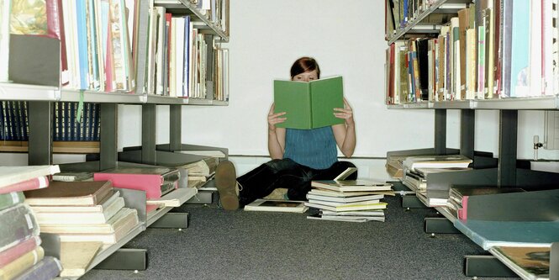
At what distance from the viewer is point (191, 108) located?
4117mm

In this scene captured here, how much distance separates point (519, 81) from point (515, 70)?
31mm

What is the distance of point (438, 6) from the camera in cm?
240

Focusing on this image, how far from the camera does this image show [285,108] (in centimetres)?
324

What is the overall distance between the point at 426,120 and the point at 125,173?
242cm

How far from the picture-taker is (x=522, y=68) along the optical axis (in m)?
1.47

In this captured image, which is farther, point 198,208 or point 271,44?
point 271,44

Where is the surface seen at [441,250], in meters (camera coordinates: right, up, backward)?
(0.62, -0.42, -2.27)

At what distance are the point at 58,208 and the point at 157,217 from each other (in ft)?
2.42

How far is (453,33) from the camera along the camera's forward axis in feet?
7.46

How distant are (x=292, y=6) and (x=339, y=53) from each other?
1.50ft

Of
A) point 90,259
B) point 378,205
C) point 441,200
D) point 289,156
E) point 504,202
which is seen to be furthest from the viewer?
point 289,156

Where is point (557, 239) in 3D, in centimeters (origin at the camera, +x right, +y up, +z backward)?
(76, -27, -163)

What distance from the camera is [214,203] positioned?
10.9ft

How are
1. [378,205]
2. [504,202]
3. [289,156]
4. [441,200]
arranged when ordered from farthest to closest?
[289,156]
[378,205]
[441,200]
[504,202]

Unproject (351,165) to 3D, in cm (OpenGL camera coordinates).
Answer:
(44, -15, -359)

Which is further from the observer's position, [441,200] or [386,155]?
[386,155]

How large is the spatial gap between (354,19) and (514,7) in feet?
8.49

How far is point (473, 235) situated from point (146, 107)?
71.0 inches

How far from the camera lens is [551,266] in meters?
1.27

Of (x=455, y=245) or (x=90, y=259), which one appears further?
(x=455, y=245)

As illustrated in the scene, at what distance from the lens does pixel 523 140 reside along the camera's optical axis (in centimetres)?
381

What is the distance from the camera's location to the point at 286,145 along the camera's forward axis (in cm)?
365
